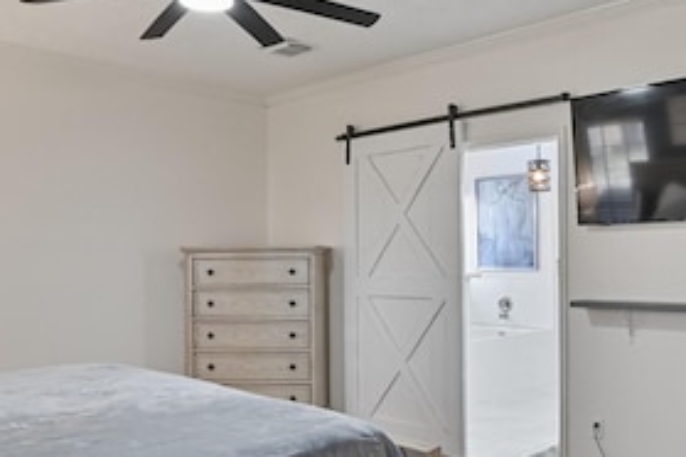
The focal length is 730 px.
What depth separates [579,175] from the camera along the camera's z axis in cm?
404

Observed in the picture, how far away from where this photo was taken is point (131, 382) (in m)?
2.99

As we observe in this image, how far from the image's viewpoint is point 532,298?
294 inches

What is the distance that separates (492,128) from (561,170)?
57 cm

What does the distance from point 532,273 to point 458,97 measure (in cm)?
326

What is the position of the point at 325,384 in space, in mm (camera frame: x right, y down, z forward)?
(-112, 1194, 5499)

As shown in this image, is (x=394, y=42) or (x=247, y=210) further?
(x=247, y=210)

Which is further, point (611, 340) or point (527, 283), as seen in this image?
point (527, 283)

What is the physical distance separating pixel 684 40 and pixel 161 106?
363 centimetres

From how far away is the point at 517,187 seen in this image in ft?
24.8

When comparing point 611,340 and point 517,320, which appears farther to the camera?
point 517,320

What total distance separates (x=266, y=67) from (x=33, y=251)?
201 cm

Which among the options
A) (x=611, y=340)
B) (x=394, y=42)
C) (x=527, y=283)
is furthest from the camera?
(x=527, y=283)

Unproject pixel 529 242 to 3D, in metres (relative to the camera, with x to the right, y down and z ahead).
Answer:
(1.99, 0.15, 7.53)

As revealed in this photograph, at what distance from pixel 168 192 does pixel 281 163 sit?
3.34ft

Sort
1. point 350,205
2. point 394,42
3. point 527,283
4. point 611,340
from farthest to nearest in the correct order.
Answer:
1. point 527,283
2. point 350,205
3. point 394,42
4. point 611,340

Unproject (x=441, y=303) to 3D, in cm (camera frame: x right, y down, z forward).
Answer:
(69, 52, 491)

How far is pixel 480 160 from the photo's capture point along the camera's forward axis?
25.1 feet

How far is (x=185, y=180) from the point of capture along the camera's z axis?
567 centimetres

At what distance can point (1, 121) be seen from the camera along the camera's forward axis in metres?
4.78

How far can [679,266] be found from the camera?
12.0 feet

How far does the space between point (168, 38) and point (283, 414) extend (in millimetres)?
3027

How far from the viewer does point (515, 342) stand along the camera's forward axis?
658 cm
